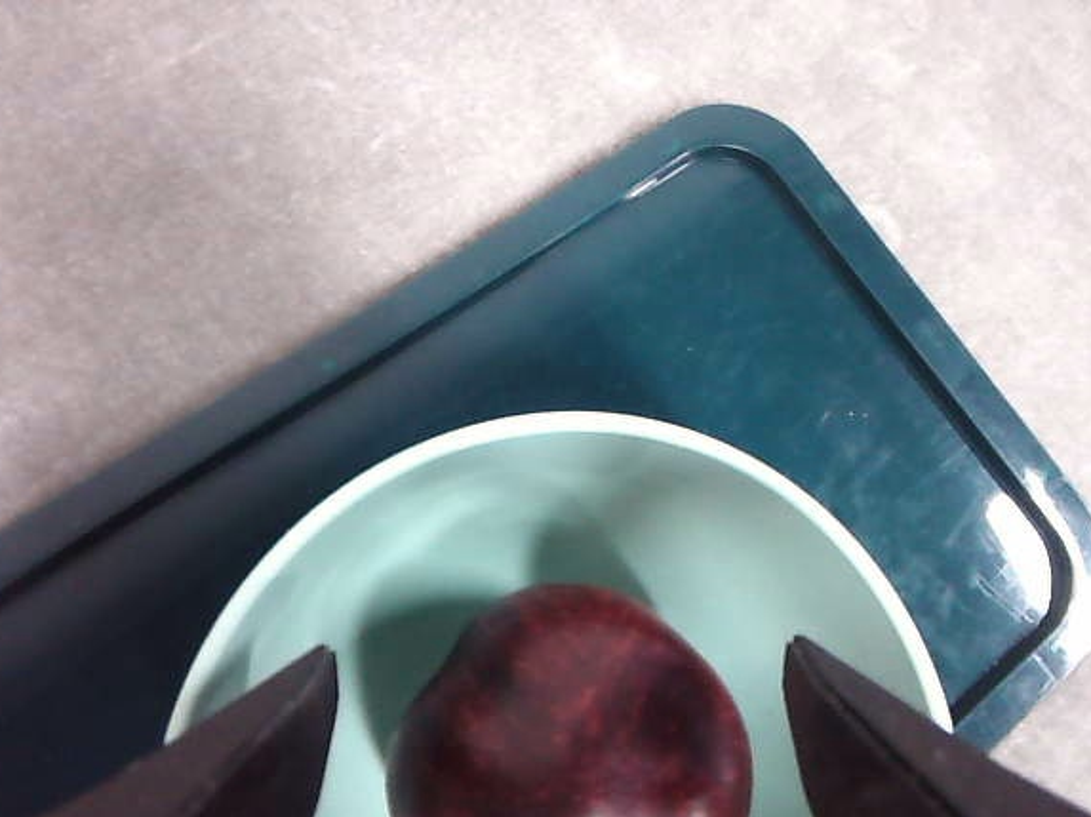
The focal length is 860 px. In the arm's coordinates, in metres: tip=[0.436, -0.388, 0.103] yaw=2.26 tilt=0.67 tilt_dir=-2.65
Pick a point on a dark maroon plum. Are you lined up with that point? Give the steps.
Dark maroon plum: at (570, 753)
Where the gripper would land if lowered straight down: (562, 669)
Error right in the picture: about 0.000 m
Error up in the picture: about -0.012 m
Picture right, in the arm's axes = (cos(yaw), sin(yaw)) = (cos(2.26), sin(2.26)) = (-0.636, 0.772)
Picture up, in the arm's axes = (-sin(yaw), cos(yaw)) = (-0.772, -0.636)
Move = error right * picture right + error up * picture up = 0.000 * (-0.636, 0.772) + (-0.012) * (-0.772, -0.636) = (0.009, 0.008) m
Target = tip + move = (0.436, -0.388) + (0.009, 0.008) = (0.445, -0.380) m
Distance to move = sqrt(0.009^2 + 0.008^2) = 0.012 m
Lined up (within 0.02 m)? 0.012 < 0.02, so yes
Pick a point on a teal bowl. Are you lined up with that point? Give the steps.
Teal bowl: at (751, 553)
Where the gripper would land if lowered straight down: (562, 669)
Error right in the picture: about 0.038 m
Error up in the picture: about 0.021 m
Picture right, in the arm's axes = (cos(yaw), sin(yaw)) = (cos(2.26), sin(2.26)) = (-0.636, 0.772)
Picture up, in the arm's axes = (-sin(yaw), cos(yaw)) = (-0.772, -0.636)
Move = error right * picture right + error up * picture up = 0.038 * (-0.636, 0.772) + 0.021 * (-0.772, -0.636) = (-0.040, 0.016) m
Target = tip + move = (0.436, -0.388) + (-0.040, 0.016) = (0.396, -0.372) m
Distance to move = sqrt((-0.040)^2 + 0.016^2) = 0.043 m
Lined up (within 0.02 m)? 0.043 >= 0.02, so no
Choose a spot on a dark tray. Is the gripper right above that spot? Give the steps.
Dark tray: at (798, 343)
Where the gripper would land if lowered straight down: (562, 669)
Error right in the picture: about 0.067 m
Error up in the picture: about 0.081 m
Picture right, in the arm's axes = (cos(yaw), sin(yaw)) = (cos(2.26), sin(2.26)) = (-0.636, 0.772)
Picture up, in the arm's axes = (-sin(yaw), cos(yaw)) = (-0.772, -0.636)
Move = error right * picture right + error up * picture up = 0.067 * (-0.636, 0.772) + 0.081 * (-0.772, -0.636) = (-0.105, 0.000) m
Target = tip + move = (0.436, -0.388) + (-0.105, 0.000) = (0.331, -0.388) m
Distance to move = sqrt((-0.105)^2 + 0.000^2) = 0.105 m
Lined up (within 0.02 m)? 0.105 >= 0.02, so no
